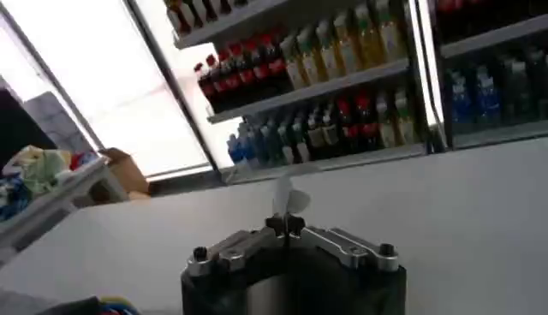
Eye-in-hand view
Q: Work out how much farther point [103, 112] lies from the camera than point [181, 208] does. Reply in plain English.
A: Looks like 208 centimeters.
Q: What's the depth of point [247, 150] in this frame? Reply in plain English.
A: Maybe 138 centimeters.
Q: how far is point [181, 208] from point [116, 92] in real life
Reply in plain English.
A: Around 233 centimeters.
